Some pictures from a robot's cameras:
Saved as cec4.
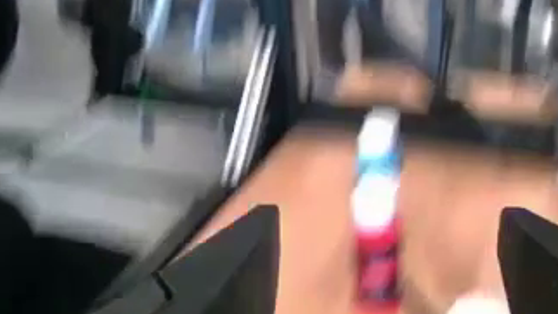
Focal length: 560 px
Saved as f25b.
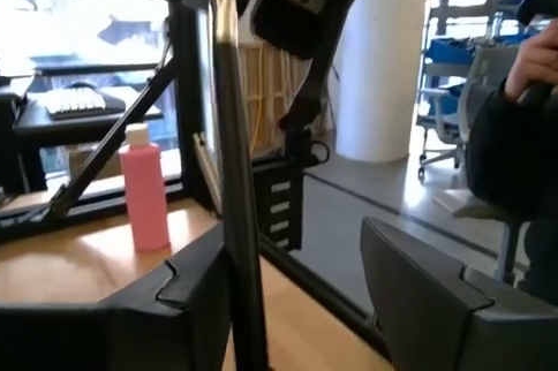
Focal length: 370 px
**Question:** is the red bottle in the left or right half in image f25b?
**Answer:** Left

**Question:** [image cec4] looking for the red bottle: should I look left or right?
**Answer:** Right

